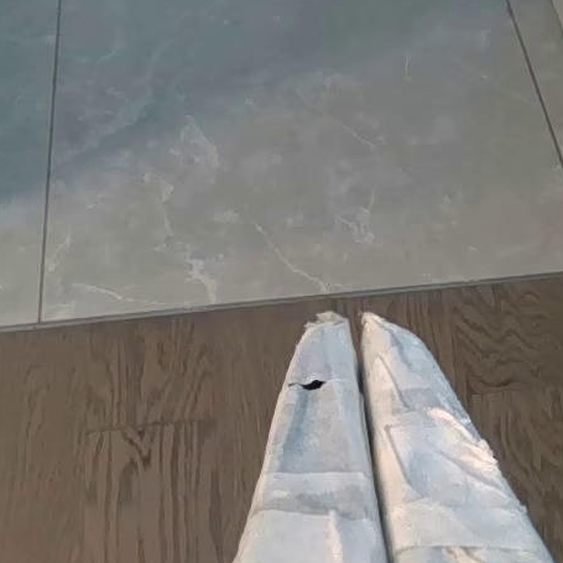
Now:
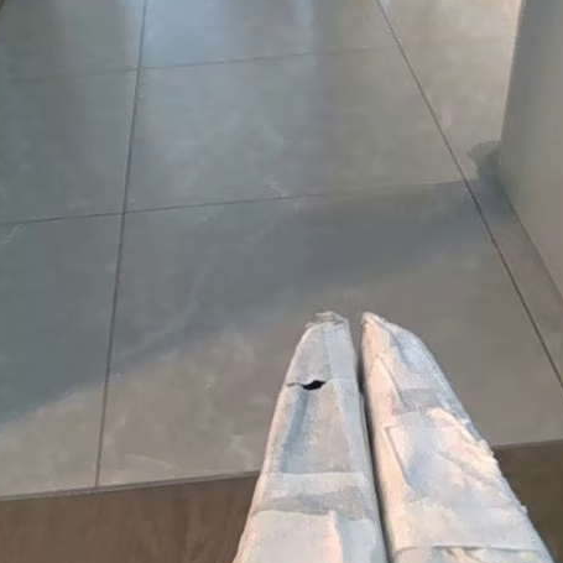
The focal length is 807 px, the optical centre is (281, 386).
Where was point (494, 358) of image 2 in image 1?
[499, 166]
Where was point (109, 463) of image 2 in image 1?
[53, 293]
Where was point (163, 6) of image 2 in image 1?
out of view
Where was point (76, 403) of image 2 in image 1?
[12, 219]
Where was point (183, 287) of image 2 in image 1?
[136, 67]
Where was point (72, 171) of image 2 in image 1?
out of view
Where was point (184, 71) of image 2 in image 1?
out of view
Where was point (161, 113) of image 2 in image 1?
out of view
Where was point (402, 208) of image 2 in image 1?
out of view
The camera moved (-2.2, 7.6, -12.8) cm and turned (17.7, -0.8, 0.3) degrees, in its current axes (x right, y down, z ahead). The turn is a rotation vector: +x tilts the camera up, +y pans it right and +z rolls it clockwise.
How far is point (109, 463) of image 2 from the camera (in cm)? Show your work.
In image 1: (53, 293)
Lens distortion: small
With the camera's turn undone = (53, 293) rotated by (-17.7, 0.8, -0.3) degrees = (63, 546)
Disparity in y = 546 − 463 = 83 px
Pixels from centre = 546 − 386 = 160 px
Depth = (focal length × move down − pixels from centre × move ahead) ÷ disparity = (807 × 7.6 − 160 × (-12.8)) ÷ 83 = (6133.2 − (-2048)) ÷ 83 = 8181.2 ÷ 83 = 98.6 cm
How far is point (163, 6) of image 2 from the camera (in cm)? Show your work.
In image 1: out of view, so can't triangulate
Estimated depth ≈ 211.6 cm
